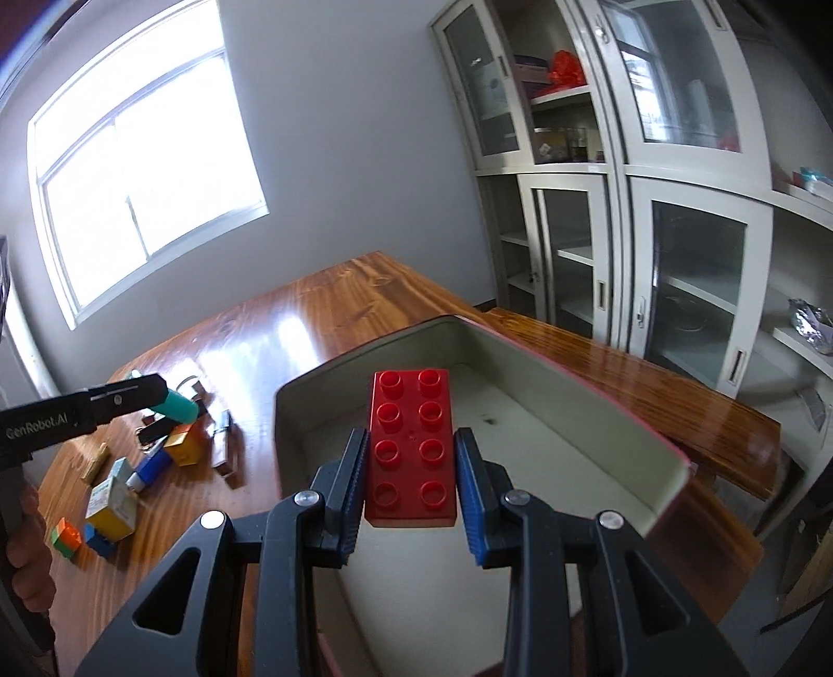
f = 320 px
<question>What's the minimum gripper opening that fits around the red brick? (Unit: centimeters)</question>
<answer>Approximately 2.9 centimeters.</answer>
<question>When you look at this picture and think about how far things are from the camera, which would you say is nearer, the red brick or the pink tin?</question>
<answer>The red brick.</answer>
